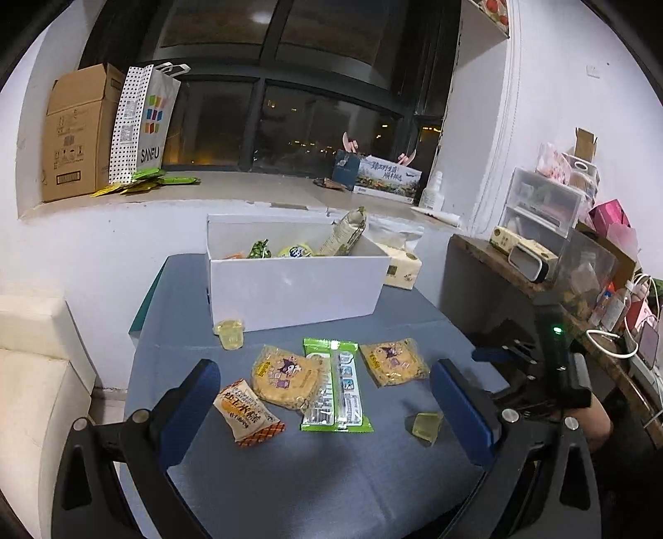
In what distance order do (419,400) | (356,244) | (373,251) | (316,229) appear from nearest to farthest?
(419,400)
(373,251)
(356,244)
(316,229)

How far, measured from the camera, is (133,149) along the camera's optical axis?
0.506 meters

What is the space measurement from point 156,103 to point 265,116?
1.493 feet

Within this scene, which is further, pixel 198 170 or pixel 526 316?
pixel 526 316

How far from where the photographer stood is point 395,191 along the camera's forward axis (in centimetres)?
95.3

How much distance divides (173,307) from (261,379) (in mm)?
209

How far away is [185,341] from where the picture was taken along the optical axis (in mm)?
306

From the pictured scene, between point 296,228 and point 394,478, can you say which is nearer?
point 394,478

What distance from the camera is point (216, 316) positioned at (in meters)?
0.317

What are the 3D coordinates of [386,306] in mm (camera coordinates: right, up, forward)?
(117, -38, 497)

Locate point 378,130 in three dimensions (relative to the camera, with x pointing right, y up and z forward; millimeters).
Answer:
(243, 742, 1028)

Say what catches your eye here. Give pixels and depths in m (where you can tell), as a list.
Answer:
- white box [290, 290]: 0.349 m
- green packet [337, 386]: 0.285 m
- cluttered wooden shelf [489, 260]: 0.637 m
- yellow Kuromi cracker pack [288, 379]: 0.270 m
- blue table [290, 477]: 0.191 m
- cardboard box [79, 133]

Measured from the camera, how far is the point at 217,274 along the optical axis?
286 mm

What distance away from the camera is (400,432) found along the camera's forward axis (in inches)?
10.08

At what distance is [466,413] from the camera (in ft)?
0.239

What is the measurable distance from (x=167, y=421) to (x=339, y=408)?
22.7 centimetres

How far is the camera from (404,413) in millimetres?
281

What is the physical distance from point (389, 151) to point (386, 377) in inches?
44.86
